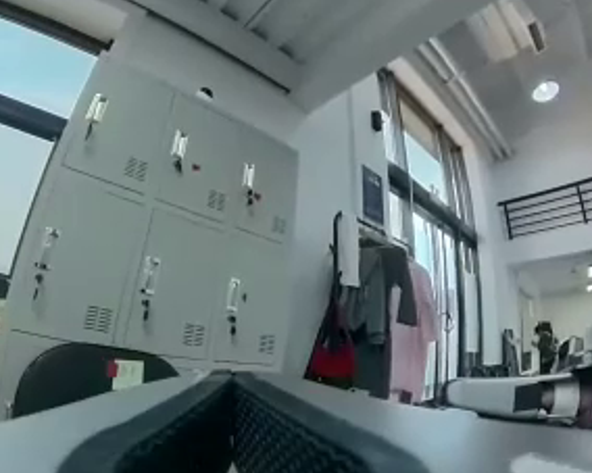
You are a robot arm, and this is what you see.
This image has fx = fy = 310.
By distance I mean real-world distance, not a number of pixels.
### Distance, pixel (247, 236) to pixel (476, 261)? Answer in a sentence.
In the real scene, pixel (247, 236) and pixel (476, 261) are separated by 572.4 centimetres, point to point.

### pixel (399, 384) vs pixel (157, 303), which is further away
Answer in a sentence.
Ranking pixel (399, 384) and pixel (157, 303) by depth, the farther comes out as pixel (399, 384).

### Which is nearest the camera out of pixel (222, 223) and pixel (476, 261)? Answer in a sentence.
Of pixel (222, 223) and pixel (476, 261), the shallower in depth is pixel (222, 223).

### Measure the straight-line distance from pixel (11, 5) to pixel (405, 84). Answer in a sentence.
The distance of pixel (11, 5) from pixel (405, 84) is about 525.8 centimetres.

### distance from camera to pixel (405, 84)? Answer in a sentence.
The distance from the camera to pixel (405, 84) is 488.5 centimetres.

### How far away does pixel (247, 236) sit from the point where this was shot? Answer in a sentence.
Pixel (247, 236) appears at a camera distance of 108.9 centimetres.

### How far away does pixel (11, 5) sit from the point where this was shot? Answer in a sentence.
The z-distance from the camera to pixel (11, 5) is 106.8 centimetres.

